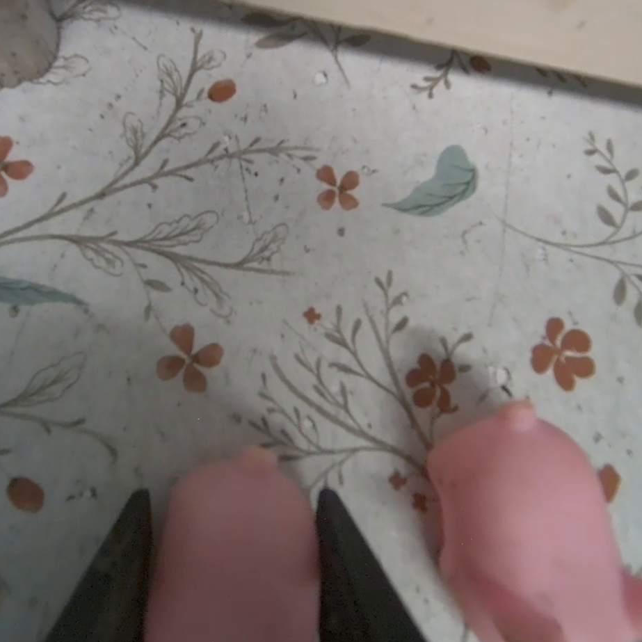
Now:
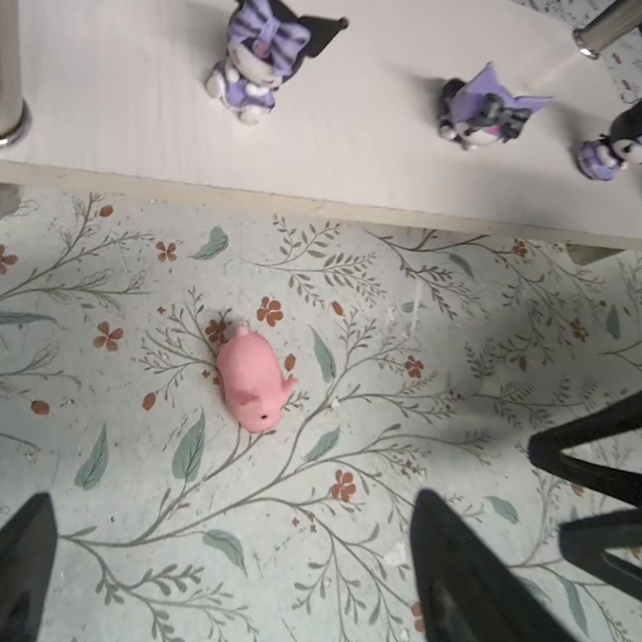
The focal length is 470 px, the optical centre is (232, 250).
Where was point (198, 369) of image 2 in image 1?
[381, 467]
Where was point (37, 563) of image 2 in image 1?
on the gripper
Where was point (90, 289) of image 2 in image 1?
[167, 249]
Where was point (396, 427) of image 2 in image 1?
out of view
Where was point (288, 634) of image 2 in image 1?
out of view
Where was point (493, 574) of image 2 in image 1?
on the gripper
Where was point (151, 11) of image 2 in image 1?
out of view
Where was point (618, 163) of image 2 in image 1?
out of view
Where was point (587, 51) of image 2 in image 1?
out of view
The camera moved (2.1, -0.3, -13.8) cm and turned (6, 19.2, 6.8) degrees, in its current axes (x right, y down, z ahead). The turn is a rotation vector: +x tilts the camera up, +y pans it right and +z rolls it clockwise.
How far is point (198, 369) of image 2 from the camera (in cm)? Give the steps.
In image 1: (381, 467)
Lens distortion: small, but non-square pixels can throw off triangulation
Depth ≈ 24.6 cm
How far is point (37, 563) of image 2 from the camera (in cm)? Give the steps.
In image 1: it moves with the camera, so can't triangulate
Depth ≈ 8.5 cm
